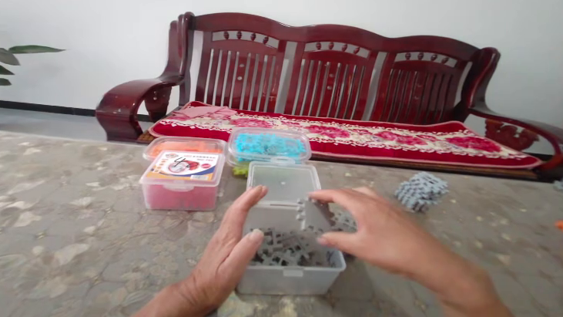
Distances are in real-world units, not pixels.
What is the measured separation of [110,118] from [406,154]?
1099 mm

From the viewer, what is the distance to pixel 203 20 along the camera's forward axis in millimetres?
1037

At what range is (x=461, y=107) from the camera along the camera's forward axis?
1394 mm

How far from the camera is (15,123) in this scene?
1543 millimetres

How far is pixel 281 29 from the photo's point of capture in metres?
1.08

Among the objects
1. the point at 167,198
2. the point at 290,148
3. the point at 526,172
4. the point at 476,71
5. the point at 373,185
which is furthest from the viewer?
the point at 476,71

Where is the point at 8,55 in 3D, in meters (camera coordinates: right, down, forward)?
(-1.278, -0.620, 0.961)

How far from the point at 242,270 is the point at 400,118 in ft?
4.63

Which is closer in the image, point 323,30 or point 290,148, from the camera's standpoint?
point 290,148

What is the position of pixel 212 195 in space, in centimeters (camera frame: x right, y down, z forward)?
(-11.5, 7.5, 42.6)

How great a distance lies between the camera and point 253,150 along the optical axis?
493 millimetres

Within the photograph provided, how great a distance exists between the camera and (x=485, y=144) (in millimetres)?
1264

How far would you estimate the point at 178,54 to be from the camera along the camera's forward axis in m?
1.09

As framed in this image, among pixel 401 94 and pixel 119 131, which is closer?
pixel 119 131

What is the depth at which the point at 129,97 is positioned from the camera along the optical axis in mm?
770

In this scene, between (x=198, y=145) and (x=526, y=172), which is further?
(x=526, y=172)

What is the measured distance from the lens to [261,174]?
47.0 cm

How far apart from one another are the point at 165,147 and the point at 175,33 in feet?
3.14

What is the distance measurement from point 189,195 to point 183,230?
6.4cm

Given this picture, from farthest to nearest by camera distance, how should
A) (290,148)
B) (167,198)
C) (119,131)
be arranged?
(119,131) → (290,148) → (167,198)

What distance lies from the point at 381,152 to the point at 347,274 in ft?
2.30

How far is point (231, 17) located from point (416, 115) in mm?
1260

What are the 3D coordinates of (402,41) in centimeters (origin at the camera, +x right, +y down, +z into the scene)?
(64.9, -81.6, 116.2)
